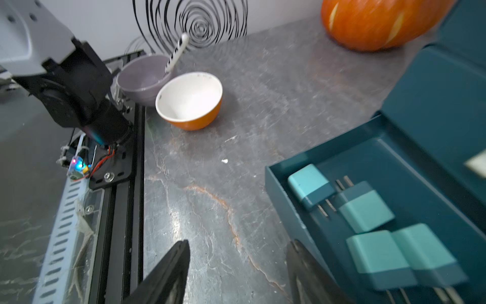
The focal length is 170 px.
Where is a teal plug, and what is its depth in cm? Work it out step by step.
Pixel: (311, 187)
Endpoints: (295, 196), (324, 176)
Apparent size = √((324 - 295)² + (196 - 176)²) = 35 px
Actual size ≈ 4.3 cm
Depth = focal length × actual size / apparent size = 170 × 4.3 / 35 = 20.9 cm
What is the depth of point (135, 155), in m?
0.302
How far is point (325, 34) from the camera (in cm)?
45.2
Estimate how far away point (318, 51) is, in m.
0.418
